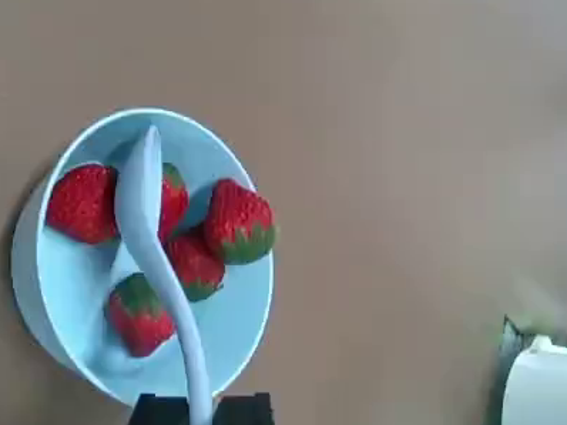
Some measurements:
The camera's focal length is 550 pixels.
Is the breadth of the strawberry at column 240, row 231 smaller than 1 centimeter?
no
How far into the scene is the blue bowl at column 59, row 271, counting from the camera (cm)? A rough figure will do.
23 centimeters
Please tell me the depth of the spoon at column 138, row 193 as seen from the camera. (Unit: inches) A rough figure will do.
8 inches
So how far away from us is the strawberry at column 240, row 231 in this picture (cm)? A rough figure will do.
23 centimeters
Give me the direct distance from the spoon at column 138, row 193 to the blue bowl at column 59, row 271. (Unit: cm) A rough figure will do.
5 centimeters
